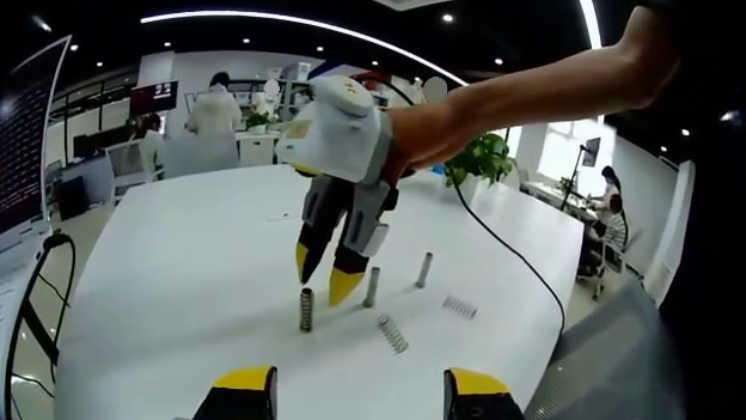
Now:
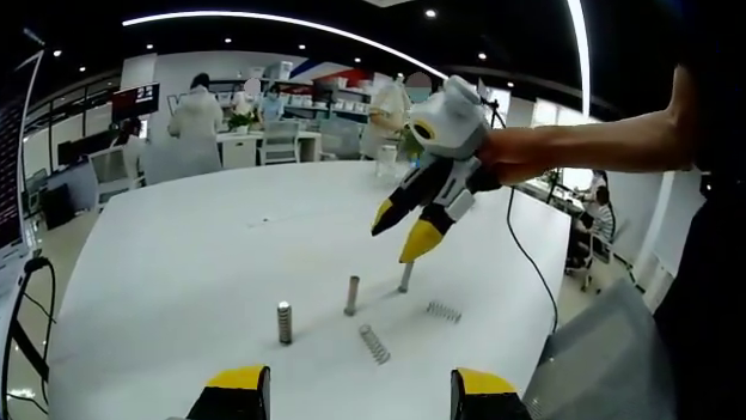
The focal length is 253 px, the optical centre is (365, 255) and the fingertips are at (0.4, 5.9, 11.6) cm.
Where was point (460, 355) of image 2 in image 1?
[472, 350]
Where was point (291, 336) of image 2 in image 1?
[311, 323]
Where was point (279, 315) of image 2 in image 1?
[301, 300]
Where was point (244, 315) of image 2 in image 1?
[263, 303]
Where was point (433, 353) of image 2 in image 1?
[449, 346]
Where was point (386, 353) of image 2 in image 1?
[404, 342]
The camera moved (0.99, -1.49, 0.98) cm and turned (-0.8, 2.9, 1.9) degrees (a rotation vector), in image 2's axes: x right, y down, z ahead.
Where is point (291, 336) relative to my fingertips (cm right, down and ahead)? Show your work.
In image 1: (311, 323)
Lens distortion: too large to triangulate
Estimated depth ≈ 27.4 cm
Right of the camera ≈ -8.6 cm
Down from the camera ≈ 9.4 cm
From the fingertips = (right, down, depth) - fingertips = (-8.6, 9.4, 27.4) - (0.4, 5.9, 11.6) = (-9.0, 3.5, 15.8) cm
Is that point where the fingertips would close? no
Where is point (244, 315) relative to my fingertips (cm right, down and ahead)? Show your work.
In image 1: (263, 303)
Lens distortion: too large to triangulate
Estimated depth ≈ 29.9 cm
Right of the camera ≈ -15.9 cm
Down from the camera ≈ 7.8 cm
From the fingertips = (right, down, depth) - fingertips = (-15.9, 7.8, 29.9) - (0.4, 5.9, 11.6) = (-16.3, 1.9, 18.3) cm
Is that point where the fingertips would close? no
